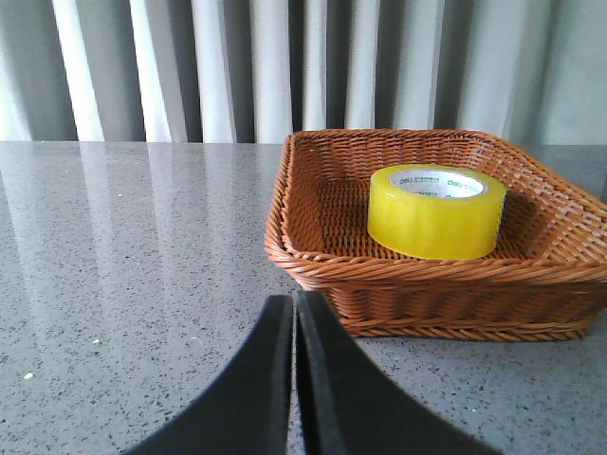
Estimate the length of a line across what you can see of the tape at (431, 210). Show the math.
Physical size: about 10.4 cm
Opposite edges: (369, 205), (500, 218)
Size in the image = sqrt((500 - 369)^2 + (218 - 205)^2) = 132 px
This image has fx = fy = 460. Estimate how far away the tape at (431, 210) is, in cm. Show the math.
Depth = focal length * physical size / size in the image = 460 * 10.4 / 132 = 36.2 cm
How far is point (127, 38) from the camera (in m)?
0.743
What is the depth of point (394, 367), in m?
0.278
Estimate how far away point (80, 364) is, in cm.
28.2
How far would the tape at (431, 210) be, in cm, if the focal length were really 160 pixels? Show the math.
Depth = focal length * physical size / size in the image = 160 * 10.4 / 132 = 12.6 cm
